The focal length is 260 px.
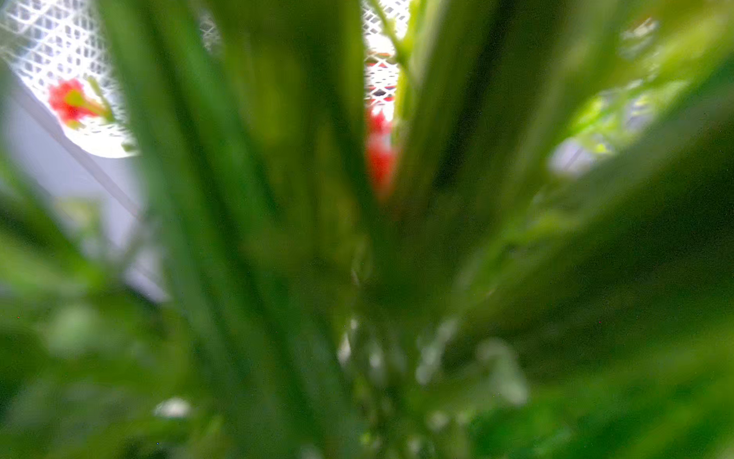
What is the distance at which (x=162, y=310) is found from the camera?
0.049m

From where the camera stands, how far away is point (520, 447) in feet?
0.221

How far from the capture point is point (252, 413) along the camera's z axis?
56mm

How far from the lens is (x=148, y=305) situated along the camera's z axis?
0.164ft

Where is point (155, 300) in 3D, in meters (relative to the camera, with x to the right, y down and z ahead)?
(-0.043, 0.013, 0.052)

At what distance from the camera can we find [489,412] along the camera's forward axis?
6.0cm

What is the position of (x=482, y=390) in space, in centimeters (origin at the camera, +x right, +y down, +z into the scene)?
(2.5, 3.3, 5.8)

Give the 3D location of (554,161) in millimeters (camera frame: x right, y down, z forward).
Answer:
(33, -11, 48)

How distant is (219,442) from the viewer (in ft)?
0.206

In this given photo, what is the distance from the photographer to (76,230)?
0.215ft

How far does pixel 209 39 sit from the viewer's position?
41 mm

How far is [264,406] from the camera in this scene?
5.3cm
